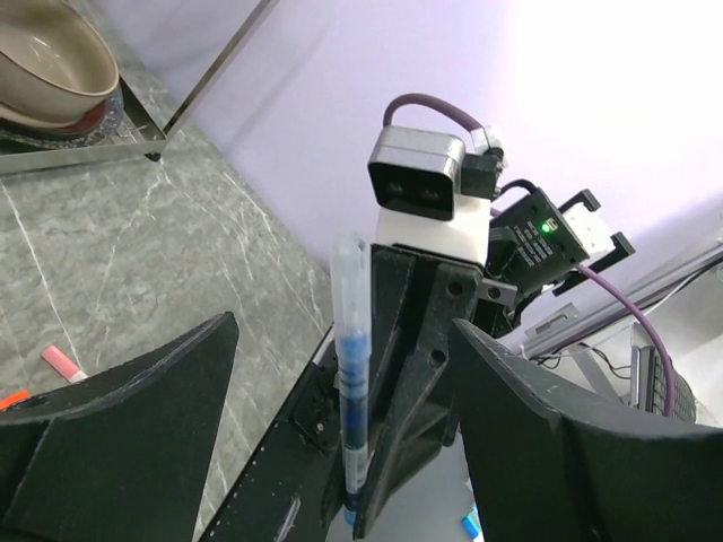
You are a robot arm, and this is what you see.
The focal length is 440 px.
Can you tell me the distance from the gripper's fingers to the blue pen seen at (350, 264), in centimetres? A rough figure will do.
I'd put it at 4 centimetres.

